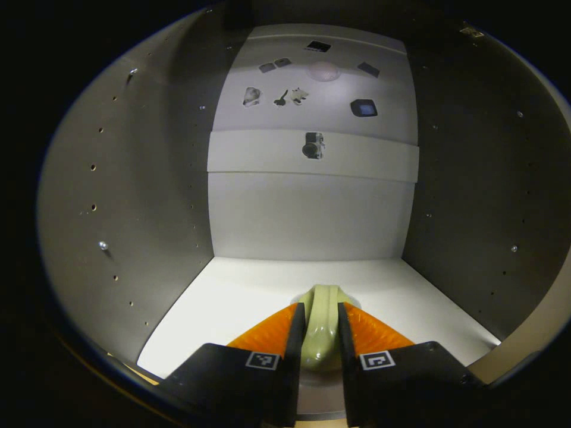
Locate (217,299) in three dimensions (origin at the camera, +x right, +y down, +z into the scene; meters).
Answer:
(-0.089, 0.118, 0.205)

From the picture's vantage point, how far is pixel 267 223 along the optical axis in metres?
0.305

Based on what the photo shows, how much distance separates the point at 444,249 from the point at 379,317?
0.466 feet

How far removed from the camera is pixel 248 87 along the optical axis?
0.256 meters

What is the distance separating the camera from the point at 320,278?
261mm

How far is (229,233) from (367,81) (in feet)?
1.274

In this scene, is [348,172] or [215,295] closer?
[215,295]

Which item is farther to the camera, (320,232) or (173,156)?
(320,232)

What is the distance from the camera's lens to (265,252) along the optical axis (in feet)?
1.051

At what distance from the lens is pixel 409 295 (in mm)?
192

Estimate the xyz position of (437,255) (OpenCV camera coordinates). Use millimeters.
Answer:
(217, 69, 204)

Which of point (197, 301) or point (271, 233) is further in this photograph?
point (271, 233)

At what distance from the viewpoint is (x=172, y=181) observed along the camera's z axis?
0.198 m

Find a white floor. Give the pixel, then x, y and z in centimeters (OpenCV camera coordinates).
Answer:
(225, 297), at (-8.0, 11.7, 21.1)

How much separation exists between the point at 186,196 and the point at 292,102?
0.225m

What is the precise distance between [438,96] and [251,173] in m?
0.336

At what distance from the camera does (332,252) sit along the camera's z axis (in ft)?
1.031

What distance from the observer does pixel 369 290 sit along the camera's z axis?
0.724 ft
